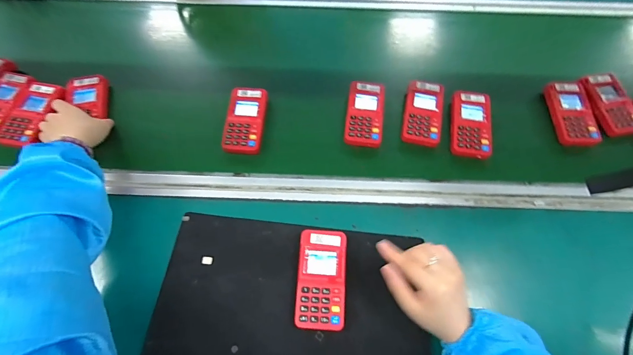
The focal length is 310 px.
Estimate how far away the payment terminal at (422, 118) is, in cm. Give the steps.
Opposite edges: (427, 82), (419, 145)
True size: about 11.2 cm
Size in the image = sqrt((427 - 419)^2 + (145 - 82)^2) = 64 px
Depth = focal length * true size / size in the image = 310 * 11.2 / 64 = 54.2 cm
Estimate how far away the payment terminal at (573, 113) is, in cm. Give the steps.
Opposite edges: (560, 82), (582, 146)
True size: about 12.0 cm
Size in the image = sqrt((582 - 560)^2 + (146 - 82)^2) = 68 px
Depth = focal length * true size / size in the image = 310 * 12.0 / 68 = 54.7 cm
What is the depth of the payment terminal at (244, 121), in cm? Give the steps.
Opposite edges: (250, 87), (239, 153)
True size: about 11.4 cm
Size in the image = sqrt((250 - 239)^2 + (153 - 87)^2) = 67 px
Depth = focal length * true size / size in the image = 310 * 11.4 / 67 = 52.7 cm
